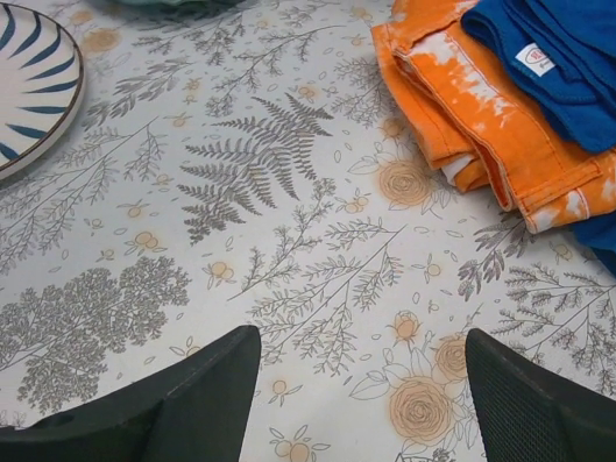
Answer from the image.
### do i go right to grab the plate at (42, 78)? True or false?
False

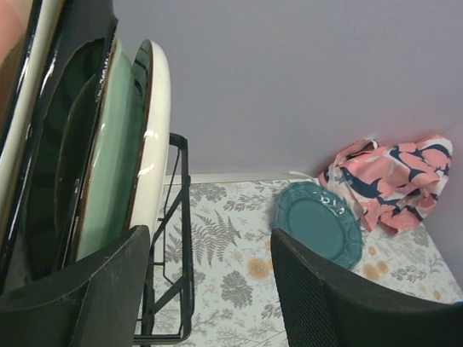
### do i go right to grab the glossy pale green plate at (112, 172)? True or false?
False

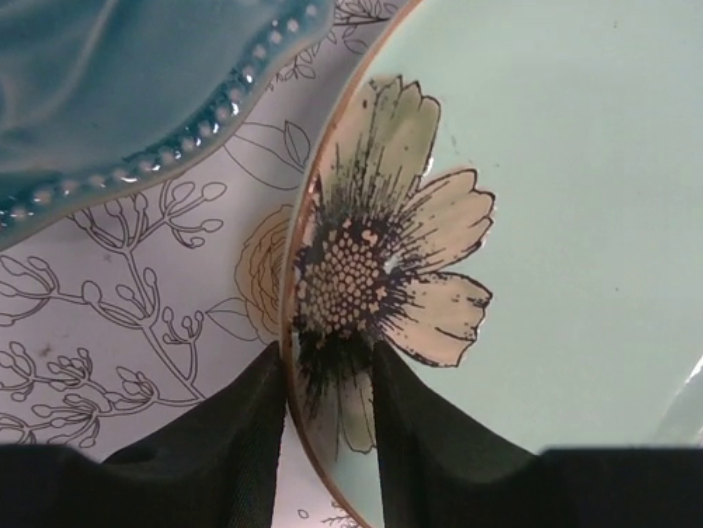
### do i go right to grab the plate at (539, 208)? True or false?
True

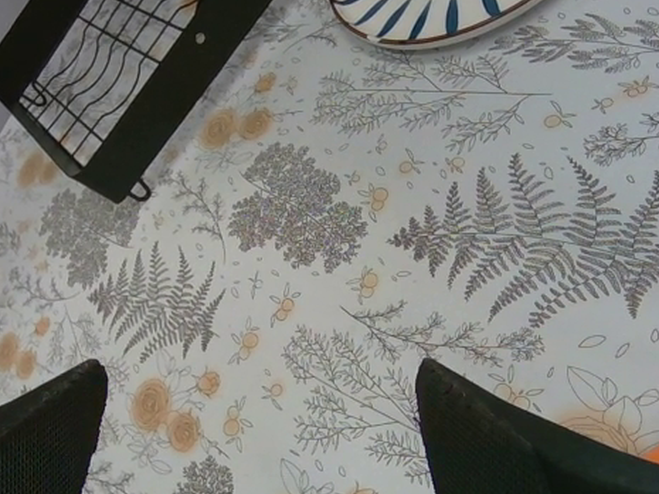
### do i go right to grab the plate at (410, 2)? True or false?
True

